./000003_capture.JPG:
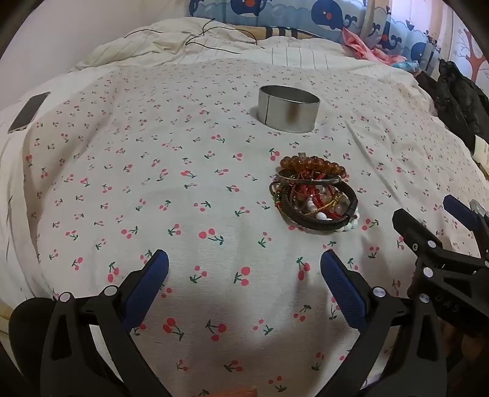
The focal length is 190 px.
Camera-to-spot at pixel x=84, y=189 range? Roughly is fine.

I'd say 178 mm.

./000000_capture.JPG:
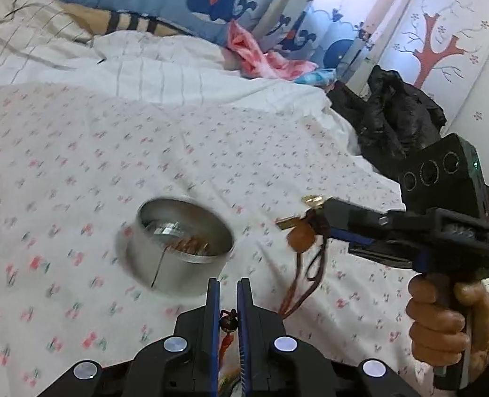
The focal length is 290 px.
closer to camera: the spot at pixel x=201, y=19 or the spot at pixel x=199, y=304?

The spot at pixel x=199, y=304, by the look of it.

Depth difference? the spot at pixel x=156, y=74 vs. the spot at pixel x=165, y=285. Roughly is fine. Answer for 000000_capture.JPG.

389 mm more distance.

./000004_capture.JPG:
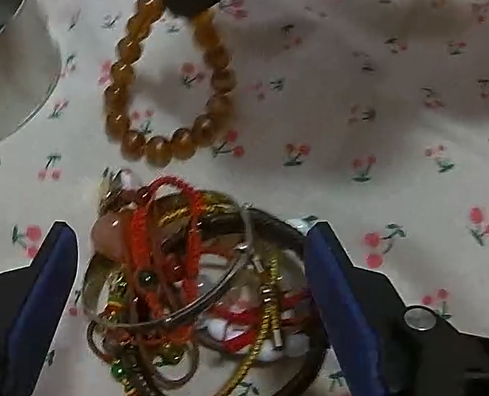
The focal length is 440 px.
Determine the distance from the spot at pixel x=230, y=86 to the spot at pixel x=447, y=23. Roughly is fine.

Roughly 125 mm.

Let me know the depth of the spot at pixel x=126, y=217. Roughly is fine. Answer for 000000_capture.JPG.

It's about 299 mm away.

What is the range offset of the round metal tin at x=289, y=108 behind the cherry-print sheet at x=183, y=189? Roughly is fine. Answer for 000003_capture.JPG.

Estimated 61 mm.

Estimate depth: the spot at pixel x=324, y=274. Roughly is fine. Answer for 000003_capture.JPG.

It's roughly 102 mm from the lens.

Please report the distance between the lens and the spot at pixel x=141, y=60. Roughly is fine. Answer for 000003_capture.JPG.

Roughly 503 mm.

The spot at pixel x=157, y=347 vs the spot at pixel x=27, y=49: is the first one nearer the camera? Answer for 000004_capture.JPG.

yes

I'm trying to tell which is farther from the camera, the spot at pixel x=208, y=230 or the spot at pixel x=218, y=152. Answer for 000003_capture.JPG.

That would be the spot at pixel x=218, y=152.

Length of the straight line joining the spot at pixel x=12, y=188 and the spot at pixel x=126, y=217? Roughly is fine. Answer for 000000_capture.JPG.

Around 136 mm, point to point.

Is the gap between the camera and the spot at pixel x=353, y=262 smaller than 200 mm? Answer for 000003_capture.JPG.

yes

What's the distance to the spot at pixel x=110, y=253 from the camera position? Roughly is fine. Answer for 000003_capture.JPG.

About 130 mm.

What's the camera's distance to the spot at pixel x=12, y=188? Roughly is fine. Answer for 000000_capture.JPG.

Approximately 233 mm.

